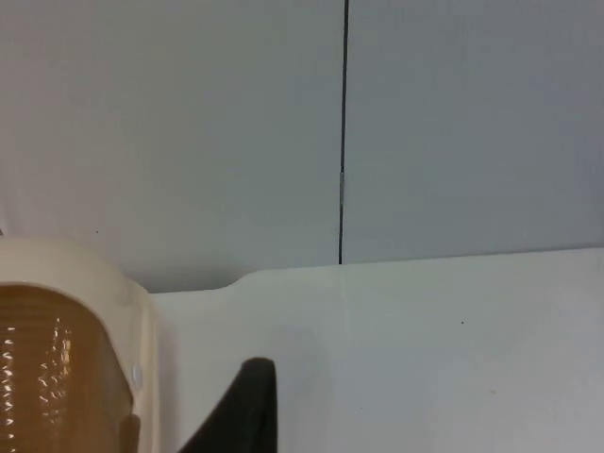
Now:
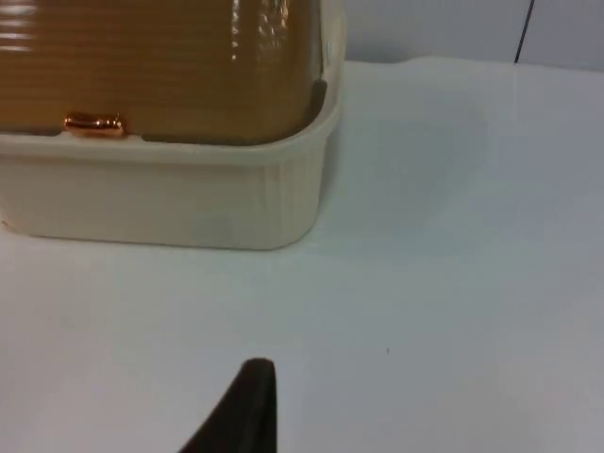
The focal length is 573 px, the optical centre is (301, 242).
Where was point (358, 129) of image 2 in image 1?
[196, 384]
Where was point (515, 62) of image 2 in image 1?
[339, 264]
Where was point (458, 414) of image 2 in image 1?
out of view
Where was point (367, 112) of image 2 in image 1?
[203, 357]
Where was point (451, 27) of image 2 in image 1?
[270, 244]
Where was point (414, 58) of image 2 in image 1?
[242, 274]
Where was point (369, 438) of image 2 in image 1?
out of view
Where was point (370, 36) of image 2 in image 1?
[193, 261]
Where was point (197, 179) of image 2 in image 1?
out of view
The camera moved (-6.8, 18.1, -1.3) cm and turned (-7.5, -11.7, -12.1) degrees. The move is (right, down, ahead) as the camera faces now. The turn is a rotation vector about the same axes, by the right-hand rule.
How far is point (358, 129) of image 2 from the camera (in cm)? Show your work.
In image 1: (196, 384)
Lens distortion: small
Without the rotation = (196, 384) rotated by (7.5, 11.7, 12.1) degrees = (296, 293)
Shift in y = 293 - 129 = 164 px
Pixels from centre = 293 - 242 = 51 px
Depth = (focal length * move down - pixels from centre * move ahead) / shift = (573 * 18.1 - 51 * (-1.3)) / 164 = (10371.3 - (-66.3)) / 164 = 10437.6 / 164 = 63.6 cm
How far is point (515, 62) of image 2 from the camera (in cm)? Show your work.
In image 1: (339, 264)
Lens distortion: small
Without the rotation = (339, 264) rotated by (7.5, 11.7, 12.1) degrees = (462, 209)
Shift in y = 209 - 62 = 147 px
Pixels from centre = 209 - 242 = -33 px
Depth = (focal length * move down - pixels from centre * move ahead) / shift = (573 * 18.1 - (-33) * (-1.3)) / 147 = (10371.3 - 42.9) / 147 = 10328.4 / 147 = 70.3 cm
